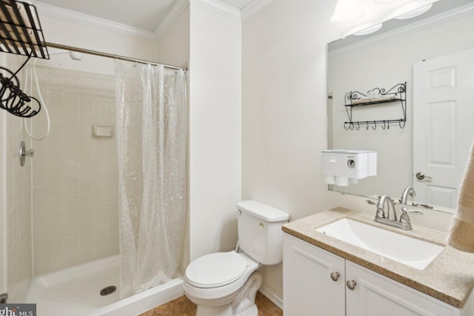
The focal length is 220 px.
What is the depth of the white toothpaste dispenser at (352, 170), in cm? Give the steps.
Opposite edges: (321, 167), (377, 167)
True size ≈ 30.2 cm
Apparent size = 377 - 321 = 56 px
Depth = focal length * true size / apparent size = 220 * 30.2 / 56 = 118.6 cm
